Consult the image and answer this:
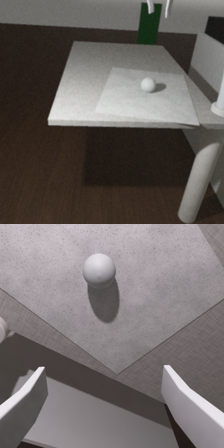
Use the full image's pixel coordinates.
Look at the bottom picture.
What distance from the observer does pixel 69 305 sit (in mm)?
439

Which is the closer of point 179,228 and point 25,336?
point 179,228

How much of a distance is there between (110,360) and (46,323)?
0.21 meters

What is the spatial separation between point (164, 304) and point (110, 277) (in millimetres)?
168

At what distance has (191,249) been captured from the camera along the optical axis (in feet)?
1.28

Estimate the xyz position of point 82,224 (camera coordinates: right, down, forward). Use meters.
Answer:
(-0.057, -0.214, 0.351)

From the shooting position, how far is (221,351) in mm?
551

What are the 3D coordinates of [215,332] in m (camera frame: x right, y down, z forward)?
(0.280, -0.009, 0.513)

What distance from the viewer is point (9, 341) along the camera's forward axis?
2.508 feet

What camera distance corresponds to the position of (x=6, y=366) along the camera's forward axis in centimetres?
66.9

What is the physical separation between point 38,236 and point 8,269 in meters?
0.10

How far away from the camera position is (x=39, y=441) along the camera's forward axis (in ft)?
1.82

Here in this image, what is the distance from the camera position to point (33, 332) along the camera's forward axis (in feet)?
1.56

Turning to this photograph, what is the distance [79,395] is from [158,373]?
377mm

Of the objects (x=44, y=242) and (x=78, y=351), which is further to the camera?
(x=78, y=351)

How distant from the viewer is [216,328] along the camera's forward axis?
506mm

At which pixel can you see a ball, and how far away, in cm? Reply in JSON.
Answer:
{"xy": [99, 270], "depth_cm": 33.7}

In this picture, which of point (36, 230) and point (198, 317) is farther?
point (198, 317)
